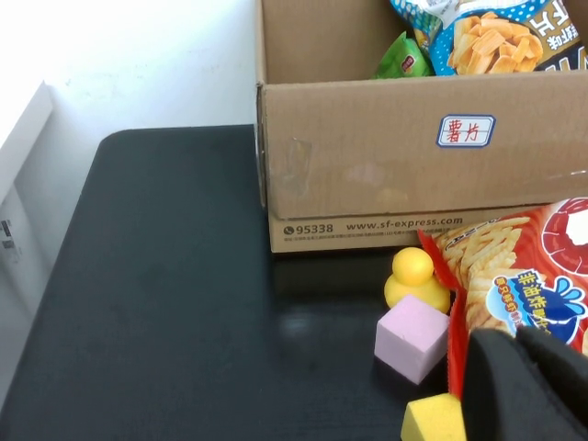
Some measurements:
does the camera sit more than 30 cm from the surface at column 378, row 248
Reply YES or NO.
YES.

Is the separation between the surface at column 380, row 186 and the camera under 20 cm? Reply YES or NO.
NO.

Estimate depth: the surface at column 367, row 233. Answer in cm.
45.0

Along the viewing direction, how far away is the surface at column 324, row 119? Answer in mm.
376

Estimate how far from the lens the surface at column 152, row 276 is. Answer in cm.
44.9

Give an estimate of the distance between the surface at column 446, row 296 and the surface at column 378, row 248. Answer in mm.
86

